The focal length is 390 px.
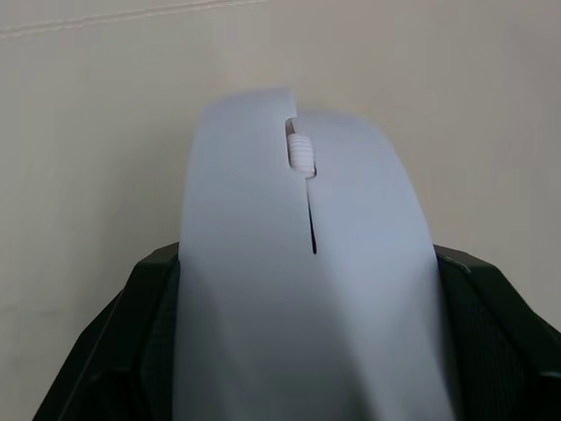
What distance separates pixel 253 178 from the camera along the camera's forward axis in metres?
0.085

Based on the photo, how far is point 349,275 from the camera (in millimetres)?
74

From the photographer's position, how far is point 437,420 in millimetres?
68

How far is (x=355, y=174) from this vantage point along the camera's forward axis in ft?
0.294

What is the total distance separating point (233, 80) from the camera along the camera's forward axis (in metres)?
0.133

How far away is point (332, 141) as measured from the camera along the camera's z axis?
0.312 ft

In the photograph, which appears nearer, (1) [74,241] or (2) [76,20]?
(1) [74,241]

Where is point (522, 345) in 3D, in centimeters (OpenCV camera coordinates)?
(3.8, 2.1, 6.0)

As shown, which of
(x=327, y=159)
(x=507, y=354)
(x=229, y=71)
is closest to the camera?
(x=507, y=354)

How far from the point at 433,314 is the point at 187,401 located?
0.166 ft

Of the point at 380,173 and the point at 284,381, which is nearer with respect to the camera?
the point at 284,381

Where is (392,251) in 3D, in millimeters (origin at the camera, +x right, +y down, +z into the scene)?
(23, 9, 80)

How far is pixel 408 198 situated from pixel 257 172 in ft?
0.116

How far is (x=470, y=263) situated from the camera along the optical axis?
7.8 cm

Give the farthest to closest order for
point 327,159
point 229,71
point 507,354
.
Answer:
point 229,71
point 327,159
point 507,354

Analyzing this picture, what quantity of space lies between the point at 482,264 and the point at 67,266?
3.69 inches

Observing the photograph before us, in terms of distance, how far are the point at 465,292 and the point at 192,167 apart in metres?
0.064

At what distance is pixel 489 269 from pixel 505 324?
0.58 inches

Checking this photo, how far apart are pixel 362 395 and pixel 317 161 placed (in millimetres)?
50

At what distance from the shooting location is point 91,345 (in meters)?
0.062

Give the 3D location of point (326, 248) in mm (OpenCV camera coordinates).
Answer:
(9, 7, 76)

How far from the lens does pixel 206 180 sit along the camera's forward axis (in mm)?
86

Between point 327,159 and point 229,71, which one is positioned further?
point 229,71
